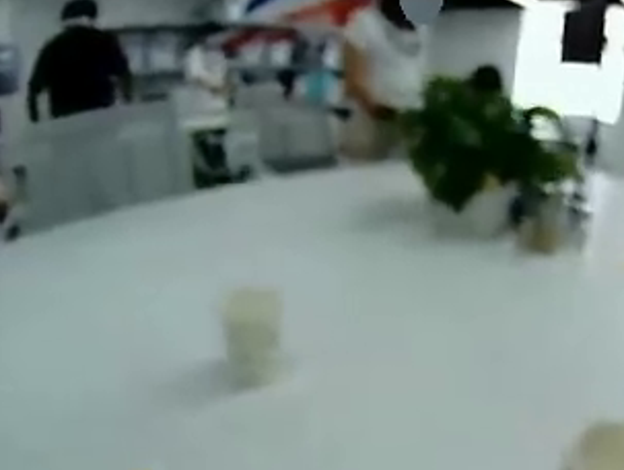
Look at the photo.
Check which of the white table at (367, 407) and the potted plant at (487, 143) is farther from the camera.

The potted plant is the farther one.

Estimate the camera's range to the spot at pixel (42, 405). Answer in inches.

Its depth is about 15.2in.

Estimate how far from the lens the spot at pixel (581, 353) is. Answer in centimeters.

44.7cm, roughly.

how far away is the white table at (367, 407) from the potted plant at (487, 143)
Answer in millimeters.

It comes to 520mm.

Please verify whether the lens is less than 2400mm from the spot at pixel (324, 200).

yes

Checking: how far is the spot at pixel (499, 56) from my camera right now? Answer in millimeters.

Approximately 5458mm.

